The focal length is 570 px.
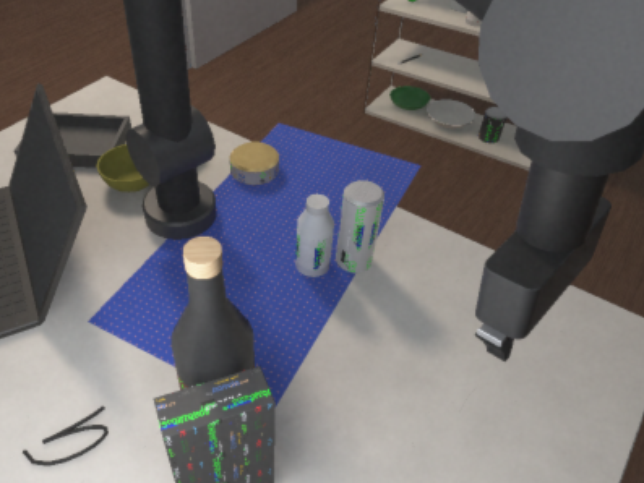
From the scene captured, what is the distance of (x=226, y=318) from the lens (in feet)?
1.554

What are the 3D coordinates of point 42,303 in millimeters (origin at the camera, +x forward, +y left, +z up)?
(707, 366, -82)

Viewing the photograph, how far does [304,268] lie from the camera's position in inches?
32.00

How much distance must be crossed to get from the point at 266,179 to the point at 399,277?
28.5 centimetres

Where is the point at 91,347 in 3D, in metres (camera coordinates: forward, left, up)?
(0.705, 0.298, -0.138)

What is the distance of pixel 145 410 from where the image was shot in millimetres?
651

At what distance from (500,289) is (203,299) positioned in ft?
0.719

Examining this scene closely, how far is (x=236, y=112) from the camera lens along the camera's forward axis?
7.279 ft

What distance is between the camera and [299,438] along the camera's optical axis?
64.6 centimetres

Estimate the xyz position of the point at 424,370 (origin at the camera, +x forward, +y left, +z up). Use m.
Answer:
(0.725, -0.125, -0.160)

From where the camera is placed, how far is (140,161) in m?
0.781

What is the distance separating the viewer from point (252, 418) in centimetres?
47.3

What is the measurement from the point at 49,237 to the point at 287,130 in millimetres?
516

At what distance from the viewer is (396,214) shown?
92.8 cm

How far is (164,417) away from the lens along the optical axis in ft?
1.477
